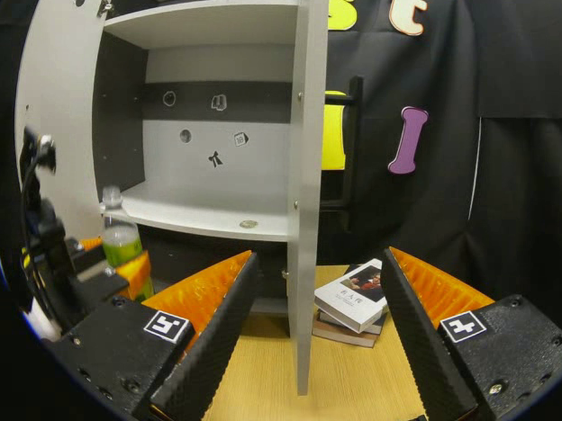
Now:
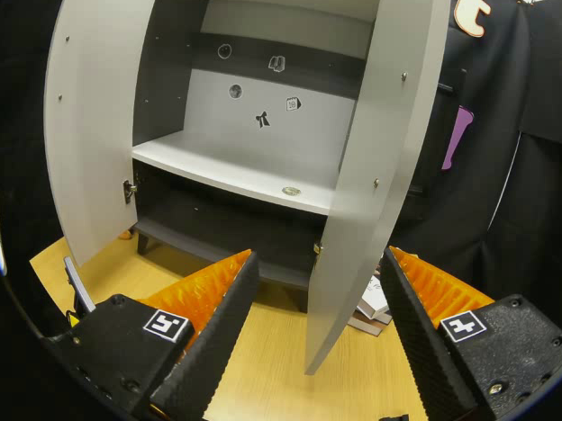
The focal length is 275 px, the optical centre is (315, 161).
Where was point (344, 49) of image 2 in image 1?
[278, 77]
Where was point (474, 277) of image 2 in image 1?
[468, 269]
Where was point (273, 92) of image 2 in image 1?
[220, 131]
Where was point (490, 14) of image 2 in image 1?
[427, 9]
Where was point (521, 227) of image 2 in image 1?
[503, 212]
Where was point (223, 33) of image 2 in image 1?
[166, 81]
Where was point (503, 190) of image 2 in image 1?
[475, 180]
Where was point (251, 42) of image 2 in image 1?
[191, 84]
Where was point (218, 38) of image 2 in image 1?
[162, 86]
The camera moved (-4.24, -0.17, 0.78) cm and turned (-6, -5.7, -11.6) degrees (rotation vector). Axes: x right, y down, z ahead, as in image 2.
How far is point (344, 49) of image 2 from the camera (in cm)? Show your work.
In image 1: (278, 77)
Lens distortion: too large to triangulate
Depth by eye ≈ 65.5 cm
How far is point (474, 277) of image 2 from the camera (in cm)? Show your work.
In image 1: (468, 269)
Lens distortion: too large to triangulate
Depth by eye ≈ 97.3 cm
